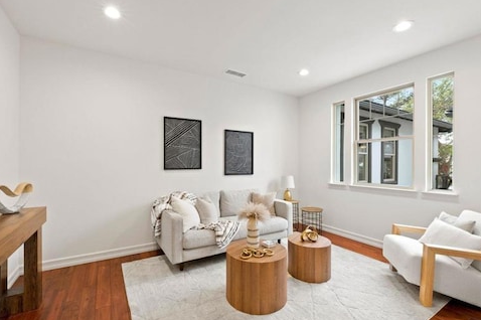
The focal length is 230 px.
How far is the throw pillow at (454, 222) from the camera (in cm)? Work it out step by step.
Edge pixels: (438, 215), (474, 228)
Real size ≈ 37.3 cm
Apparent size = √((474 − 438)² + (228 − 215)²) = 38 px
Depth = focal length × real size ÷ apparent size = 230 × 37.3 ÷ 38 = 225.8 cm
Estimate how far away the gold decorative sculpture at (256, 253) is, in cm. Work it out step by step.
Edge pixels: (240, 254), (273, 253)
Real size ≈ 29.9 cm
Apparent size = √((273 − 240)² + (254 − 253)²) = 33 px
Depth = focal length × real size ÷ apparent size = 230 × 29.9 ÷ 33 = 208.4 cm
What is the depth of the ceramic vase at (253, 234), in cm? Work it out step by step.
Edge pixels: (253, 217), (253, 247)
Real size ≈ 28.5 cm
Apparent size = 247 − 217 = 30 px
Depth = focal length × real size ÷ apparent size = 230 × 28.5 ÷ 30 = 218.5 cm
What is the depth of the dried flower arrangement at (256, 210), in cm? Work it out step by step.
Edge pixels: (239, 211), (270, 214)
Real size ≈ 30.7 cm
Apparent size = √((270 − 239)² + (214 − 211)²) = 31 px
Depth = focal length × real size ÷ apparent size = 230 × 30.7 ÷ 31 = 227.8 cm
